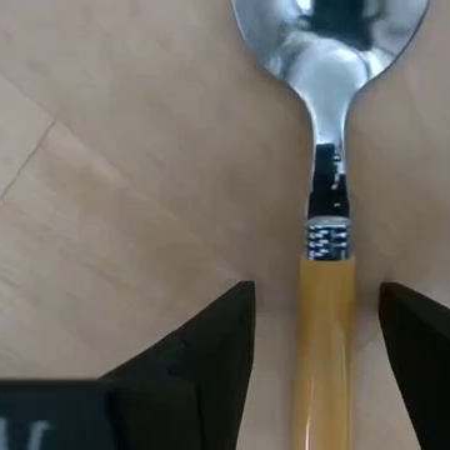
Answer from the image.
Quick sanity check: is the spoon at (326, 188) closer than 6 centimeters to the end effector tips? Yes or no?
yes
